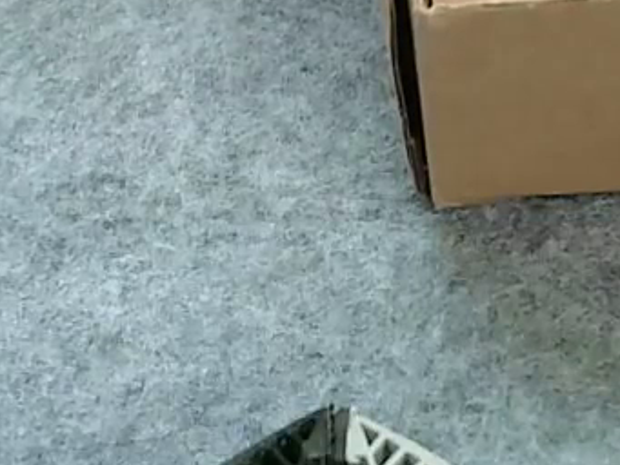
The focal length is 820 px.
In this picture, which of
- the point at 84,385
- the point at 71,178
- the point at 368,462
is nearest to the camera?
the point at 368,462

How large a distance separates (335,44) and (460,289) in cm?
6.3

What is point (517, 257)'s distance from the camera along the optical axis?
150 mm

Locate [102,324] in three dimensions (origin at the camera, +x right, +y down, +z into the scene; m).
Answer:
(-0.039, 0.018, 0.159)

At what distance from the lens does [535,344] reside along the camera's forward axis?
14.3 cm

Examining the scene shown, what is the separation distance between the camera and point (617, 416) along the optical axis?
13.5 cm

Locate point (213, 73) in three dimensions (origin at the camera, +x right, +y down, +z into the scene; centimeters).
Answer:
(-2.0, -3.4, 18.2)

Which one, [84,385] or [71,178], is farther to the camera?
[71,178]

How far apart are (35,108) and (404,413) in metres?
0.10

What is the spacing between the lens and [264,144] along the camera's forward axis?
0.17 m

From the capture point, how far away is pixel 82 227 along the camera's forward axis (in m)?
0.17

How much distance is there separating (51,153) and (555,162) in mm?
104

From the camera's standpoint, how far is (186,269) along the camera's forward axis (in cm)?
16.1

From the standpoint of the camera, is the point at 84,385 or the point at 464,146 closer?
the point at 464,146

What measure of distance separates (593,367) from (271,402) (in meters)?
0.06

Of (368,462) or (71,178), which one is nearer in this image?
(368,462)

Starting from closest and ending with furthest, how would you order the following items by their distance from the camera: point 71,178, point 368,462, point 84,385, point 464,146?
point 368,462, point 464,146, point 84,385, point 71,178

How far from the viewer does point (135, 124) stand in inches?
7.04

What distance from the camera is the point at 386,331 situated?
14.8 cm

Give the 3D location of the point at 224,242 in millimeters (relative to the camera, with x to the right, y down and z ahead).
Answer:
(-17, 2, 163)

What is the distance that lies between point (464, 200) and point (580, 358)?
3.5 centimetres

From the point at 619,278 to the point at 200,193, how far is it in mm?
82

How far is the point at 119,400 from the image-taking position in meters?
0.15
